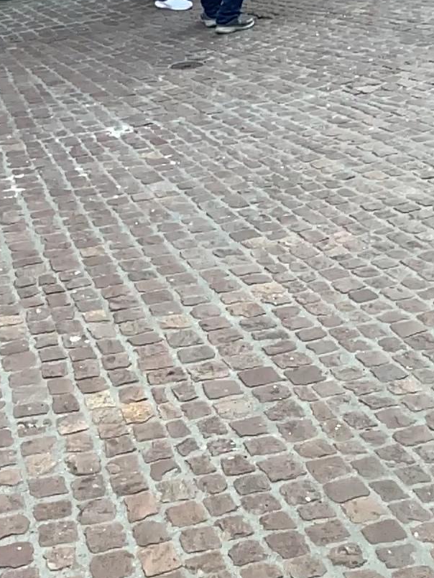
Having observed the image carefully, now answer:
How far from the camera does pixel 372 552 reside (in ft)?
7.79

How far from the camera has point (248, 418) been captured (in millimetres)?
2930

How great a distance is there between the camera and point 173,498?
2600mm

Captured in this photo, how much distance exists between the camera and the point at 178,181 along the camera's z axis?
4.77 meters

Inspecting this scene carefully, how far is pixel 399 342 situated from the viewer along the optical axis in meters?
3.30

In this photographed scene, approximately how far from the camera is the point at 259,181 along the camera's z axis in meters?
4.70

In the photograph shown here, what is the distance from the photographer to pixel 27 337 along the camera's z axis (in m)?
3.47
